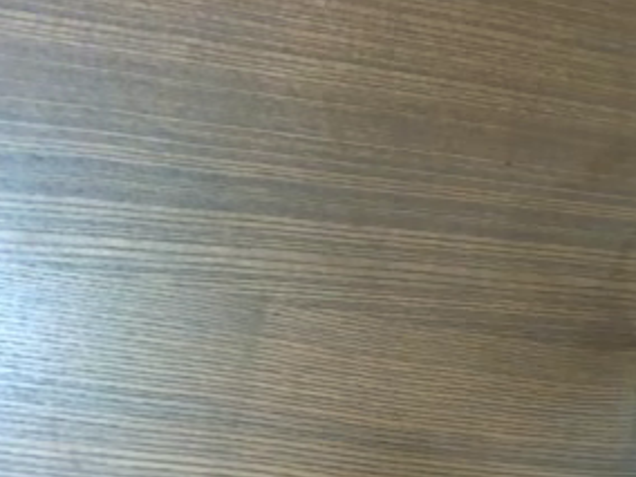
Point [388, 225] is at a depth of 0.299 metres.
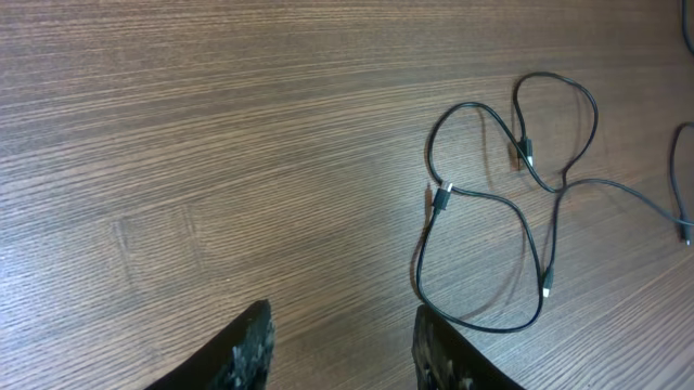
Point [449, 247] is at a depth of 0.293 metres.
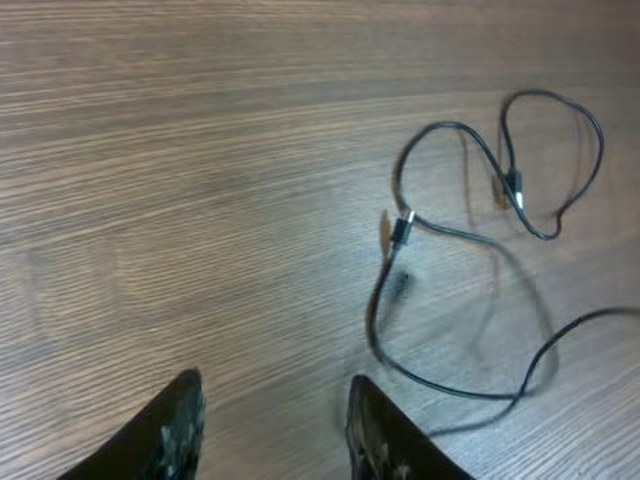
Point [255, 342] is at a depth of 0.240 metres.
